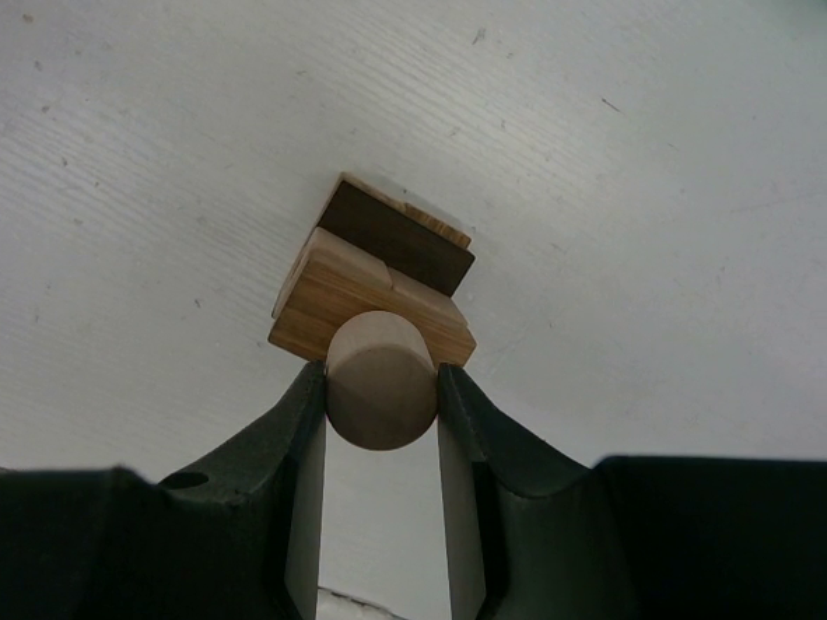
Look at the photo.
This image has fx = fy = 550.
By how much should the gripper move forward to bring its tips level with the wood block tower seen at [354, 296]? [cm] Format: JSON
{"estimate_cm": 2.5}
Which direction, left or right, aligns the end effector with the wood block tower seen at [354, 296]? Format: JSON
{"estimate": "left"}
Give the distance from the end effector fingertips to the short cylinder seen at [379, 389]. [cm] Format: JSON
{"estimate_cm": 1.3}
